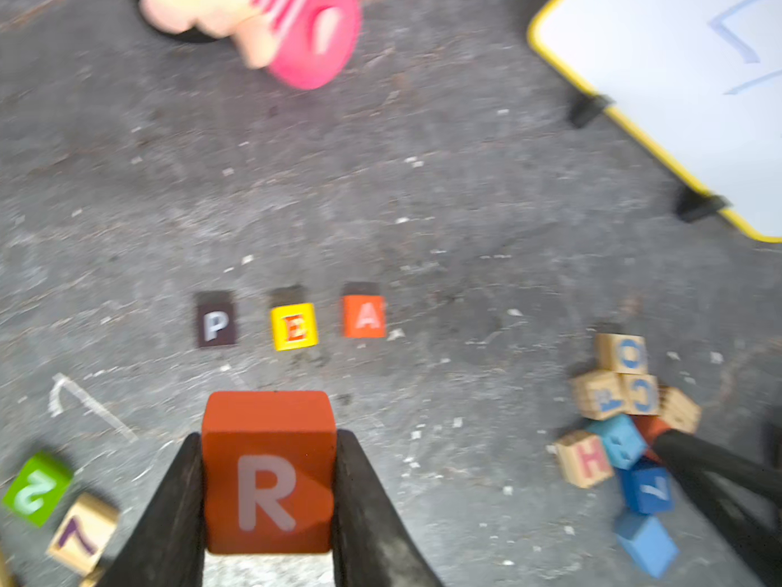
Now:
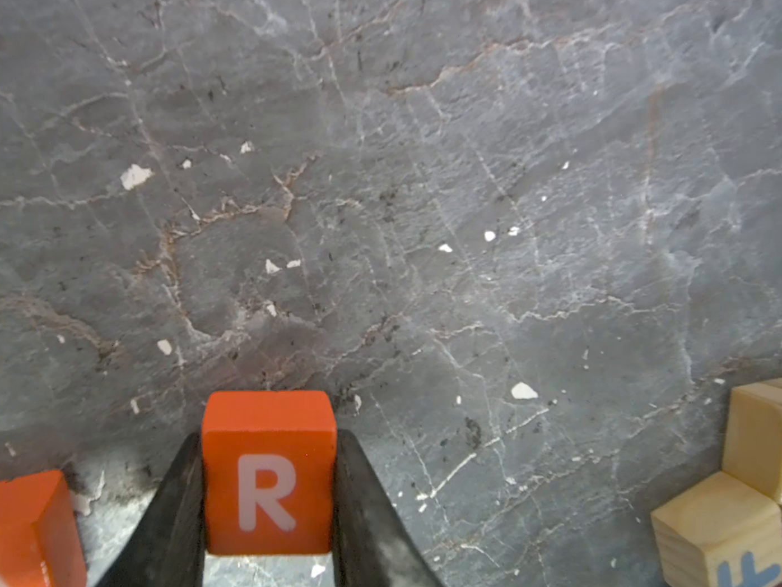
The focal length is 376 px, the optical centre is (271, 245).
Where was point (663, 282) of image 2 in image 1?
[559, 284]
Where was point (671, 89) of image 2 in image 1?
[553, 224]
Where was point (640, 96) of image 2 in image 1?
[543, 224]
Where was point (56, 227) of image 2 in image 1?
[383, 231]
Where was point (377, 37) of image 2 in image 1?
[464, 198]
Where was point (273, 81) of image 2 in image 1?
[438, 204]
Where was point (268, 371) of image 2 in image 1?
[433, 284]
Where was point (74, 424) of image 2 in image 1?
[380, 286]
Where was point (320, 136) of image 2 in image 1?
[449, 220]
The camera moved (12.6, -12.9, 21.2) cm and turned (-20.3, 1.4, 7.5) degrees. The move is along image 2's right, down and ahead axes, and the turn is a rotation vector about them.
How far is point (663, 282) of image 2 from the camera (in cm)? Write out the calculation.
Match in image 1: (559, 284)
Lens distortion: small
Without the rotation = (559, 284) rotated by (20.3, -1.4, -7.5) degrees = (551, 110)
Parallax in y = 110 − 282 = -172 px
Pixels from centre = 110 − 245 = -135 px
Depth = (focal length × move down − pixels from centre × move ahead) ÷ parallax = (376 × (-12.9) − (-135) × 21.2) ÷ (-172) = (-4850.4 − (-2862)) ÷ (-172) = -1988.4 ÷ (-172) = 11.6 cm
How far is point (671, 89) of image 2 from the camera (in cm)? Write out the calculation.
Match in image 1: (553, 224)
Lens distortion: small, but non-square pixels can throw off triangulation
Depth ≈ 10.6 cm
